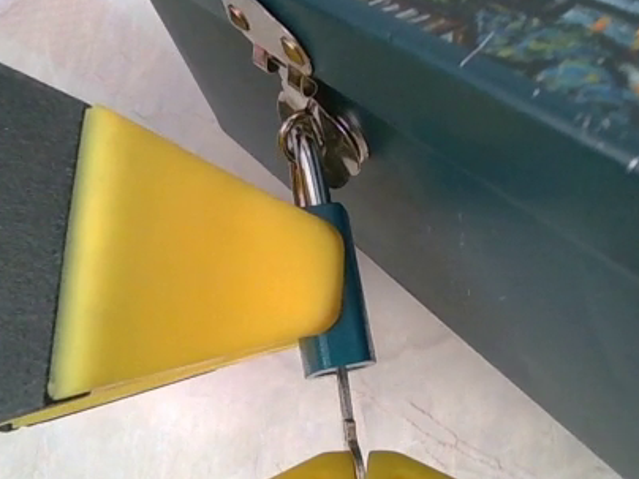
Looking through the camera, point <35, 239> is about 7 cm away.
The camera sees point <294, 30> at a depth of 9 cm.
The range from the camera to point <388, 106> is 8 cm.
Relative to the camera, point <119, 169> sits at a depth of 8 cm.
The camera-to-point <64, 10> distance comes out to 39 cm.
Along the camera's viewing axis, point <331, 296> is 9 cm out.
